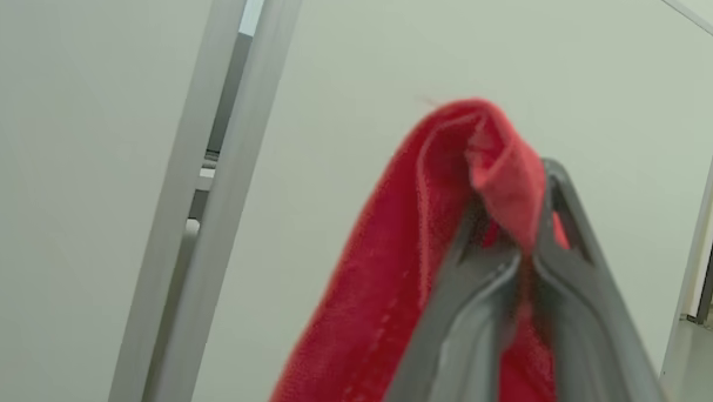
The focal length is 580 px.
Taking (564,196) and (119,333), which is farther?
(119,333)

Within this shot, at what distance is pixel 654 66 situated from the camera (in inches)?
37.01

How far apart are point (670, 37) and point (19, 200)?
0.990 metres

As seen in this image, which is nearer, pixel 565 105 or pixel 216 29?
pixel 216 29

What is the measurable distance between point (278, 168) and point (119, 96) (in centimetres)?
17.3

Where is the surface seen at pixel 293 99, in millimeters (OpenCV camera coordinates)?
(-69, -117, 681)

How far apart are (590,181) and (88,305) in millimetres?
714

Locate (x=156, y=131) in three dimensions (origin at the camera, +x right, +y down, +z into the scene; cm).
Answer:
(-19.3, -7.2, 62.9)

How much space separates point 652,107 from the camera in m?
0.958

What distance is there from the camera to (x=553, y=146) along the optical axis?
866 mm

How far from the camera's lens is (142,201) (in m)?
0.640

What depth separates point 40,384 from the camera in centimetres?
63.9

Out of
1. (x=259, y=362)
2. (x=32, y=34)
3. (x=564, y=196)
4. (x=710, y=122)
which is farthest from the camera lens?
(x=710, y=122)

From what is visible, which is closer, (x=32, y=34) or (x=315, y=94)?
(x=32, y=34)

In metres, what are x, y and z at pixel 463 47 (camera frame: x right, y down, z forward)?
(0.143, -0.211, 0.759)

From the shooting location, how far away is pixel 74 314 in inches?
25.11

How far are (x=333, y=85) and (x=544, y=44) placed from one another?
0.346m

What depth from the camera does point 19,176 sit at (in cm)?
59.2

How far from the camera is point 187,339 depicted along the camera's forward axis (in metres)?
0.693

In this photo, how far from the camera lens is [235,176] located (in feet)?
2.203

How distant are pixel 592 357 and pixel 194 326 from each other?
0.668 metres

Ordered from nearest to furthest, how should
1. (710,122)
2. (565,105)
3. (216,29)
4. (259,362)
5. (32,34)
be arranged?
1. (32,34)
2. (216,29)
3. (259,362)
4. (565,105)
5. (710,122)

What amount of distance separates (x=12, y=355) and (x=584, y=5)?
0.833 meters
